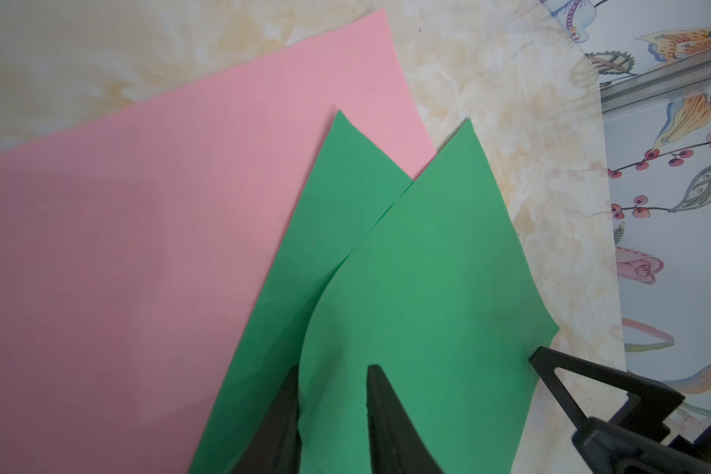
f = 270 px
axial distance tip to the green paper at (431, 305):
5 cm.
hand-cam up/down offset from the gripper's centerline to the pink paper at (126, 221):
Up by 6 cm.
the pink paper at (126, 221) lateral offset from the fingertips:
Left by 6 cm.
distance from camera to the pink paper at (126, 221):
7 cm.
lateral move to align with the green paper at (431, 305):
Right by 5 cm.
